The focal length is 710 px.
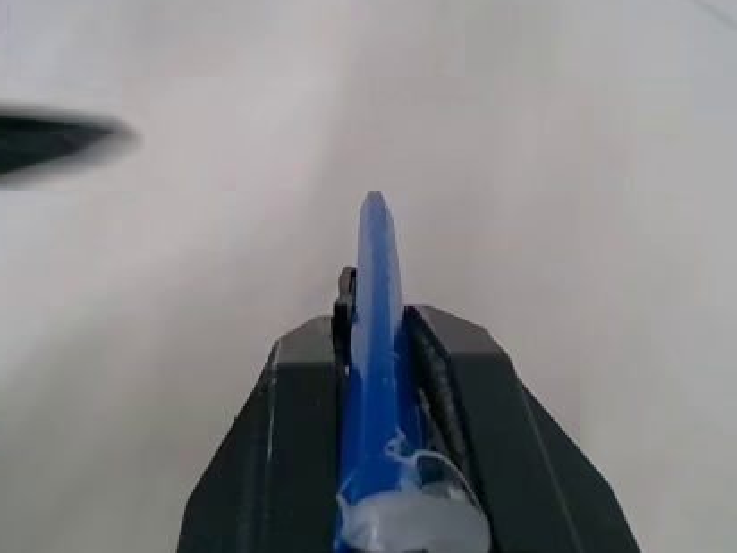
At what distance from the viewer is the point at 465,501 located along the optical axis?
62mm

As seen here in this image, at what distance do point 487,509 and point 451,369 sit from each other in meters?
0.016

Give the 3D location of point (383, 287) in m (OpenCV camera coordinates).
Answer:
(0.002, 0.001, 0.092)

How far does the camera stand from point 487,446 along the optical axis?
0.066 metres

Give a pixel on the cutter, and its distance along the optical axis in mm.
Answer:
(376, 323), 83 mm

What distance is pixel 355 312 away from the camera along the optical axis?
8.8 centimetres

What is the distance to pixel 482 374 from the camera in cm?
7.4

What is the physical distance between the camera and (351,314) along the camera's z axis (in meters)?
0.090

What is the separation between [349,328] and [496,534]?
0.108 ft

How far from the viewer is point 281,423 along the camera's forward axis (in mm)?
68

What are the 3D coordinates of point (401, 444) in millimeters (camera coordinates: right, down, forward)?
(3, 16, 67)

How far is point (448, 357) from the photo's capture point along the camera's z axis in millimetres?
76

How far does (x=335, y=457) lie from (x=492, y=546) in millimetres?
16

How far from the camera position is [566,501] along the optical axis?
0.210 feet
